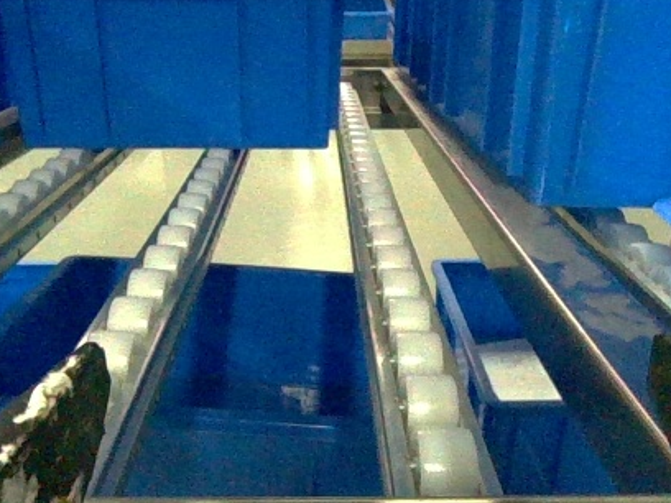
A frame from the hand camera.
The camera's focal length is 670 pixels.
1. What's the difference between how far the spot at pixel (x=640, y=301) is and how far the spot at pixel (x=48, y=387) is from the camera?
22.7 centimeters
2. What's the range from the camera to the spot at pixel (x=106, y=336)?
33.1 centimeters
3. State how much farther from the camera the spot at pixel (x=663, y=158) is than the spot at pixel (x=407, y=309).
6.5 centimeters
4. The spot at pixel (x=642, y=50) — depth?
39.0 centimeters
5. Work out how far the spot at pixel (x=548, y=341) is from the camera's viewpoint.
31.8 centimeters
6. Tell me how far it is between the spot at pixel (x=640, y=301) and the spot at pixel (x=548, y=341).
4.6 centimeters
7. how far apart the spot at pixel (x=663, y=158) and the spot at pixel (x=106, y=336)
35.2 centimeters
